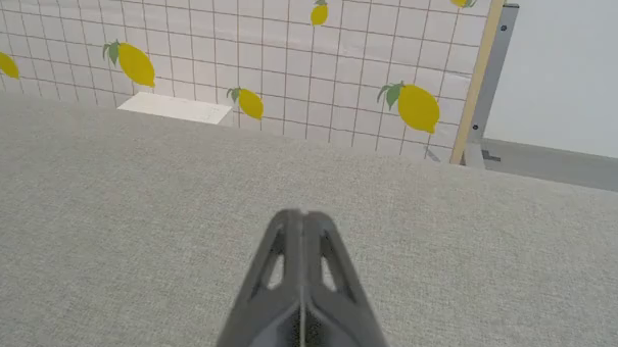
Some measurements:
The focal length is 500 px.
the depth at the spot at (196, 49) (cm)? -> Estimated at 99.4 centimetres.
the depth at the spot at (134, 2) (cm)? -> Estimated at 97.2 centimetres.
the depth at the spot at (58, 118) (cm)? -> Estimated at 49.4 centimetres.
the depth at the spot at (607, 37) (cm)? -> Estimated at 97.0 centimetres.
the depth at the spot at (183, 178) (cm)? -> Estimated at 40.5 centimetres.
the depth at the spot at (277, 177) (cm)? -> Estimated at 41.8 centimetres.
